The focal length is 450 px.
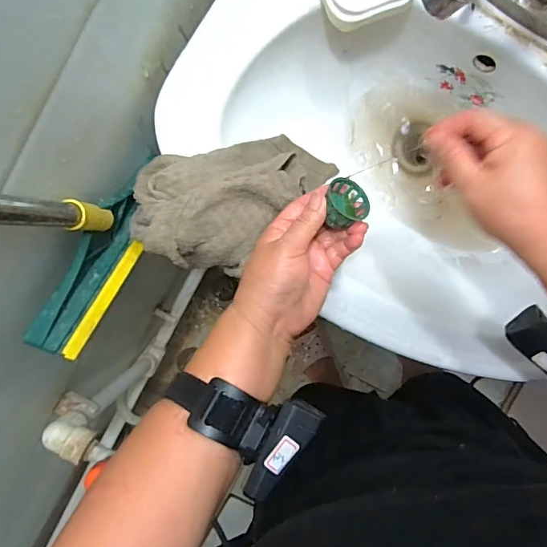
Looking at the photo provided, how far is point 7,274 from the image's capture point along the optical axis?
0.367 meters

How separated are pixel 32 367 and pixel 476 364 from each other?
472 mm

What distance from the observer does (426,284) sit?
0.468 metres

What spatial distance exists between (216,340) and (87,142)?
0.621 feet

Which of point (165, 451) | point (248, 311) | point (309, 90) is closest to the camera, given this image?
point (165, 451)

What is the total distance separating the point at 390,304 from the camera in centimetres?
43.4

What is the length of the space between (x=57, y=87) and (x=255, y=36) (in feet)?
0.604

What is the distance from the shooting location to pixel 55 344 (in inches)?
15.77

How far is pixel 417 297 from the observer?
45.6cm

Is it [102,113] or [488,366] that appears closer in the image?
[102,113]

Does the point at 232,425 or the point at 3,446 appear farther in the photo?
the point at 3,446

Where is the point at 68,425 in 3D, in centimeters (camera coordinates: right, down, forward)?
(-24.2, 18.4, 57.2)

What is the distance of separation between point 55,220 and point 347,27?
0.926ft

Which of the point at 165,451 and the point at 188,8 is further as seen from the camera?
the point at 188,8

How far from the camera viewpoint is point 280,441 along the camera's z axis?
1.002 feet

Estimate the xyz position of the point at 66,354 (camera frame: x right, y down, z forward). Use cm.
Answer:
(-17.2, 6.9, 40.3)

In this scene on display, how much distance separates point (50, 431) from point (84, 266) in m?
0.259

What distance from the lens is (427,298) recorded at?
1.500 ft

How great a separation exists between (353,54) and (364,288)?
9.74 inches

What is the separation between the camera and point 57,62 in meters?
0.292

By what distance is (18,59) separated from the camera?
0.270m

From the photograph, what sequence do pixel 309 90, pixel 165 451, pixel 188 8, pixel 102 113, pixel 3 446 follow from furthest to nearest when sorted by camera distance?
pixel 3 446
pixel 309 90
pixel 188 8
pixel 102 113
pixel 165 451

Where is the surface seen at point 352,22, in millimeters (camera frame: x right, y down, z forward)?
(68, -209, 366)
